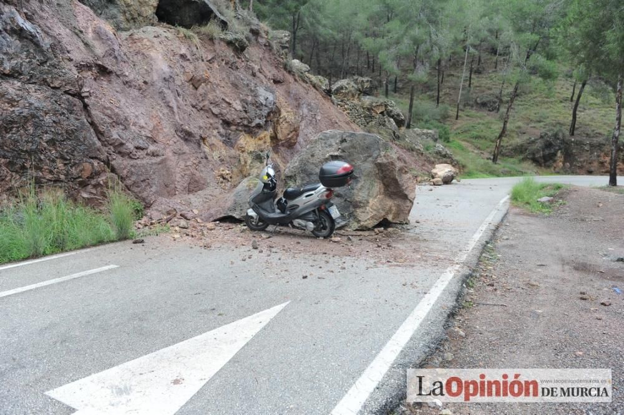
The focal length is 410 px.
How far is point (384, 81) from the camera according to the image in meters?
48.1

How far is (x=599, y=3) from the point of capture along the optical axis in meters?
13.0

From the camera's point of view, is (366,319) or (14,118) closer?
(366,319)

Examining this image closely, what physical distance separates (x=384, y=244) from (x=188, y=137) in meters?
6.83

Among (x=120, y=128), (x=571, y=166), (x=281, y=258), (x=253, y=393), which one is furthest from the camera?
(x=571, y=166)

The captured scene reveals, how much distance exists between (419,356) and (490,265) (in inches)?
136

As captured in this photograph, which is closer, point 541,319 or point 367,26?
point 541,319

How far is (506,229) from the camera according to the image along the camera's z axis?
9008 mm

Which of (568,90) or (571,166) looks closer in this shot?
(571,166)

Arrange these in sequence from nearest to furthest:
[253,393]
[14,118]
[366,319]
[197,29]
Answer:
[253,393] < [366,319] < [14,118] < [197,29]

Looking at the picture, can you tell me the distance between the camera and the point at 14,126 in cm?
744

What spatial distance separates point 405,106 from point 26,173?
3714 cm

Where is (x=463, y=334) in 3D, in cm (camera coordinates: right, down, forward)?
(139, 116, 375)

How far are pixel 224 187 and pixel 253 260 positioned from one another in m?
5.61

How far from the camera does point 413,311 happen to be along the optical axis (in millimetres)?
4113

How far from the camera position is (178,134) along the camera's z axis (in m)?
11.1

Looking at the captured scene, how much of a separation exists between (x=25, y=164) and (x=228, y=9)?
11.5 meters

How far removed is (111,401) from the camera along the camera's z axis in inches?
101

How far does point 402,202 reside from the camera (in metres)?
8.70

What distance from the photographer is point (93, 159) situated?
8.44 metres

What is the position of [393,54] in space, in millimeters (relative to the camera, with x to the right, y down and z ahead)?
(6901, -12983, 34812)

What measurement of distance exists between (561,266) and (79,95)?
9.54 metres

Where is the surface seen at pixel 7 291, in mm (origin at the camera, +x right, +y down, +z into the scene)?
(-3389, 933, 4566)
